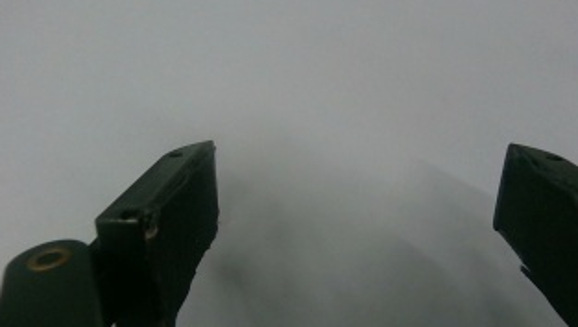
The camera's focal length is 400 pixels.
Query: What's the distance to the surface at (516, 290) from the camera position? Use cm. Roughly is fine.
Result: 13
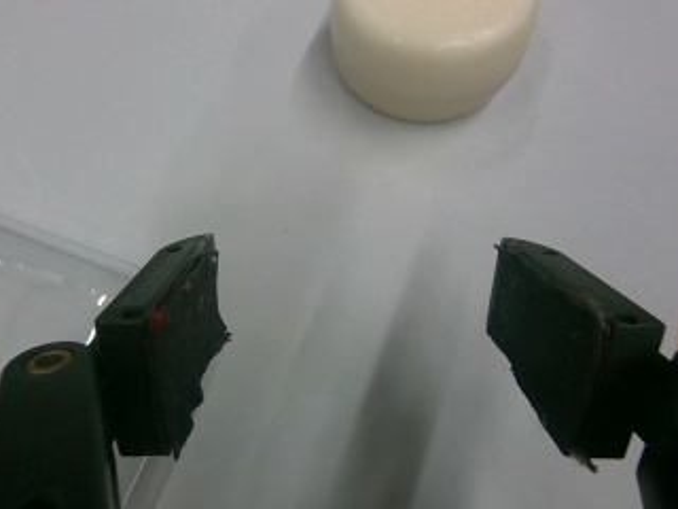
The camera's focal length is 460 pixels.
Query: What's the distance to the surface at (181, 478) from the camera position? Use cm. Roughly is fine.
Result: 13
